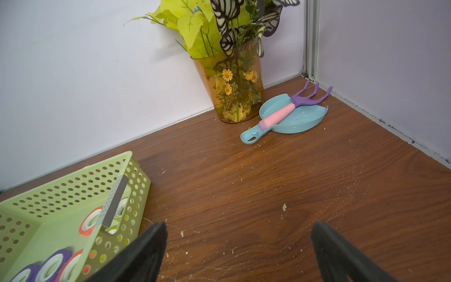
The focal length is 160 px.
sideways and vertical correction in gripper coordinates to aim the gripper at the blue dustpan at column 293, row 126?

Right 4.7 in and down 1.3 in

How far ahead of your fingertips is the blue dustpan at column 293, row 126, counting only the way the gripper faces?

9.8 in

